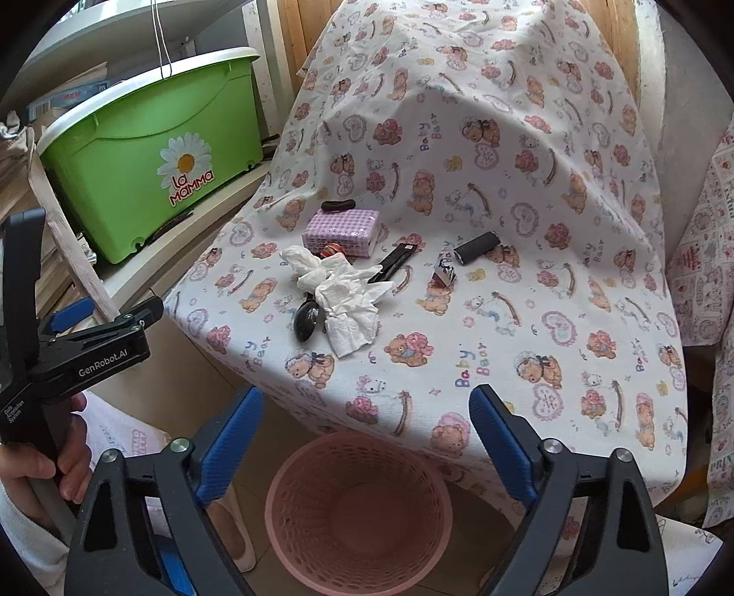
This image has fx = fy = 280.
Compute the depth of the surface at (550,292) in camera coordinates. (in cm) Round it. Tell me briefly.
Roughly 22 centimeters from the viewpoint.

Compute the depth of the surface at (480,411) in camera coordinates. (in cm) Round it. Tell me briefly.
Roughly 9 centimeters from the viewpoint.

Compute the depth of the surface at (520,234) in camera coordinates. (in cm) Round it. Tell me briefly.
Roughly 25 centimeters from the viewpoint.

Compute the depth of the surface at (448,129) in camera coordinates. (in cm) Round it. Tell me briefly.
Roughly 23 centimeters from the viewpoint.

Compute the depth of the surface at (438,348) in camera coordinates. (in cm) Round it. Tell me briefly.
Roughly 20 centimeters from the viewpoint.

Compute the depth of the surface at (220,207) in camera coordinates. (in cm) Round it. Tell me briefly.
Roughly 42 centimeters from the viewpoint.

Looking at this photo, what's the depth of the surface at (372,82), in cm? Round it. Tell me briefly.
26 centimeters from the camera.

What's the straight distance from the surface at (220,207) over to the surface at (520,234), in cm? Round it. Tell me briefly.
It's about 46 centimeters.

